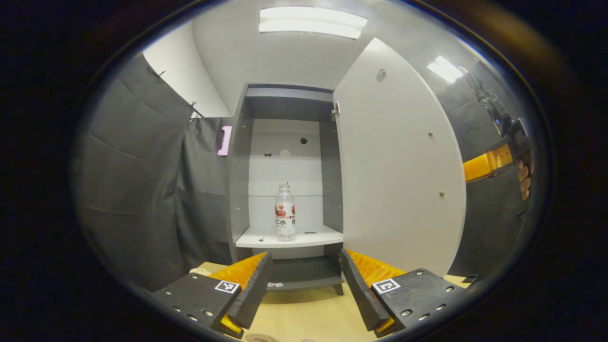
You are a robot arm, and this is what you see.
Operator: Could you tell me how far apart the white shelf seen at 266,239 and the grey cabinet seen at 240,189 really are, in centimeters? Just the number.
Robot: 22.6
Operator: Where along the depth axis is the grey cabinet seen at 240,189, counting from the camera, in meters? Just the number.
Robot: 0.532
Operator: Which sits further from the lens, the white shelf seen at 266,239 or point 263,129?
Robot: point 263,129
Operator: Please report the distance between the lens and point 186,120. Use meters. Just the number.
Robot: 1.098
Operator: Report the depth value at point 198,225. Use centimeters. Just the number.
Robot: 86.2
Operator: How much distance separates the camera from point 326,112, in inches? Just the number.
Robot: 27.0
